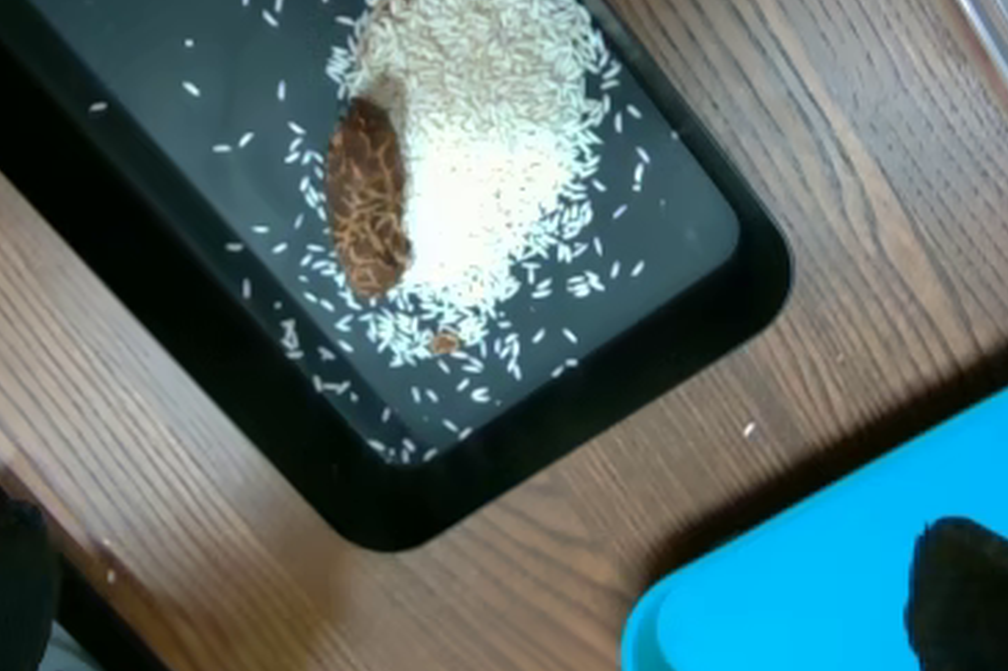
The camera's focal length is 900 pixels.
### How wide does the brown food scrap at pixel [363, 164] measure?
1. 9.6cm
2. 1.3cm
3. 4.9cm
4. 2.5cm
4

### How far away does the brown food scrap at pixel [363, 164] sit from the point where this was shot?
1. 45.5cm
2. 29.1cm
2

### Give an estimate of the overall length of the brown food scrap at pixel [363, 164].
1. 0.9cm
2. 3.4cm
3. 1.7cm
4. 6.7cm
4

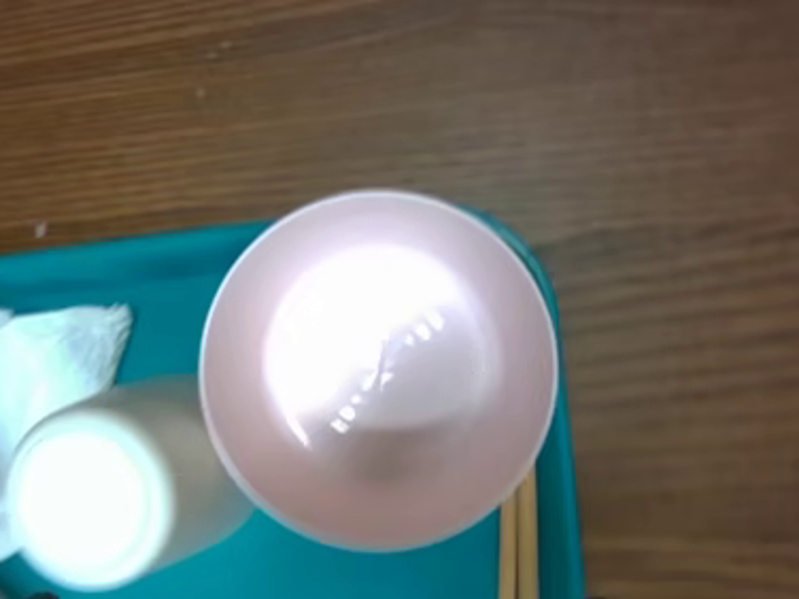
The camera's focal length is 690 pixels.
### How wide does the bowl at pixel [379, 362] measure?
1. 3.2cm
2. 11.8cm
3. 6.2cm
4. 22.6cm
2

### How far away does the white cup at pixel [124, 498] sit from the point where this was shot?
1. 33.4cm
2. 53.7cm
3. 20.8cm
3

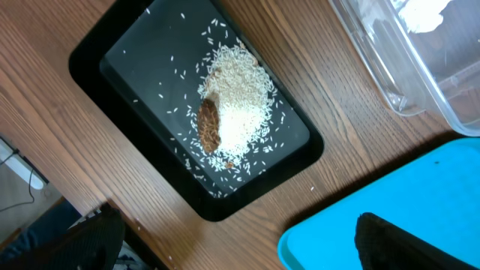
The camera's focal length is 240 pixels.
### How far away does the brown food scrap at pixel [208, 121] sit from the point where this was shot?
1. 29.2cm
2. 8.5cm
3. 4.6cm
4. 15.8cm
1

